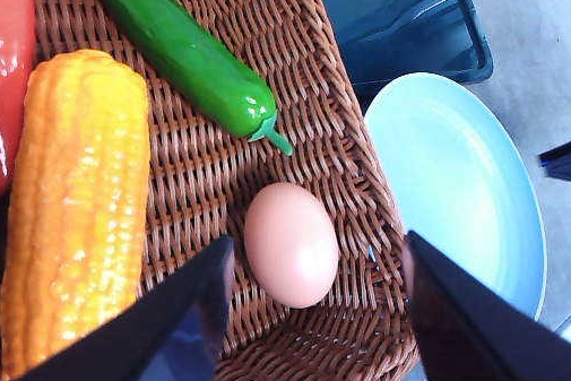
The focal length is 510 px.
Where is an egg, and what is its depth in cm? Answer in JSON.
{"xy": [290, 236], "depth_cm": 23.8}
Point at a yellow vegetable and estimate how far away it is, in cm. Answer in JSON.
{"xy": [76, 225], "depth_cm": 17.4}
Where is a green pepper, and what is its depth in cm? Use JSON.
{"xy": [226, 89], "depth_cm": 24.7}
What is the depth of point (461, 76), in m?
0.457
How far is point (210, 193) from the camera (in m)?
0.260
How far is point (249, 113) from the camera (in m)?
0.249
